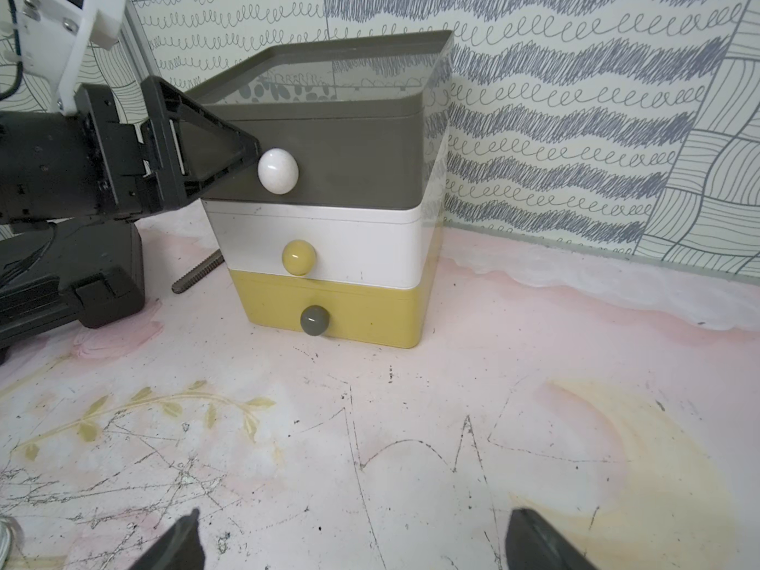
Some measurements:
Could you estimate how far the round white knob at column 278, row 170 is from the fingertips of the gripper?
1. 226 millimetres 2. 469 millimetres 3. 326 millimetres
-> 1
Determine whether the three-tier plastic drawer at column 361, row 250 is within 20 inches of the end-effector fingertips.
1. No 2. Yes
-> 2
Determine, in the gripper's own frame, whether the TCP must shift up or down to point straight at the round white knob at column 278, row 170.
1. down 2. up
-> 2
